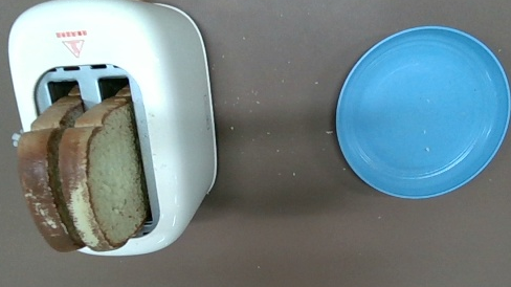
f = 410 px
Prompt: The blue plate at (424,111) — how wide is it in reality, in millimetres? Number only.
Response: 200

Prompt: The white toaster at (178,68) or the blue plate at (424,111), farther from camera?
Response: blue plate

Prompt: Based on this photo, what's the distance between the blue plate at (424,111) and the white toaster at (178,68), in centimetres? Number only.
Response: 28.9

